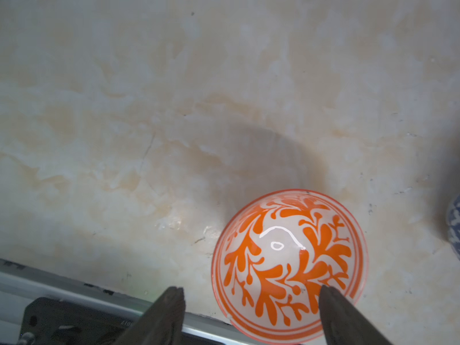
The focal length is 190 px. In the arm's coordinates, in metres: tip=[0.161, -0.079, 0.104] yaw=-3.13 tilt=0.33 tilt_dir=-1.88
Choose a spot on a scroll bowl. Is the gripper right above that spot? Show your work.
Scroll bowl: at (290, 263)
Where the gripper would land: (235, 236)
Error right in the image ≈ 0.052 m
Error up in the image ≈ -0.036 m
Image right, in the arm's axes = (cos(yaw), sin(yaw)) = (cos(-3.13), sin(-3.13)) = (-1.000, -0.012)
Image up, in the arm's axes = (-sin(yaw), cos(yaw)) = (0.012, -1.000)
Move = error right × image right + error up × image up = 0.052 × (-1.000, -0.012) + (-0.036) × (0.012, -1.000) = (-0.052, 0.035) m
New position = tip + move = (0.161, -0.079) + (-0.052, 0.035) = (0.109, -0.044) m
Distance to move = √((-0.052)² + 0.035²) = 0.063 m
Lined up (within 0.02 m)? 0.063 ≥ 0.02, so no
